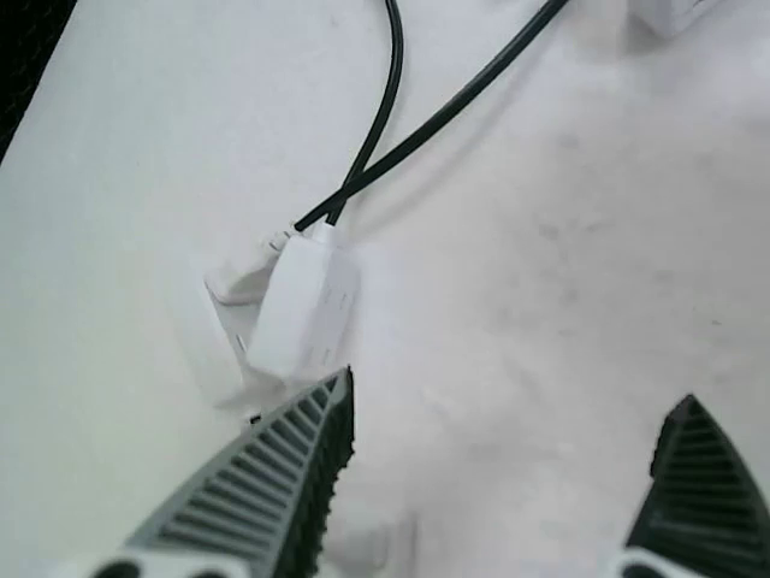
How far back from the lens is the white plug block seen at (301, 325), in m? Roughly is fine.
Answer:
0.20
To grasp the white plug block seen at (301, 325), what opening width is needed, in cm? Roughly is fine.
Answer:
3
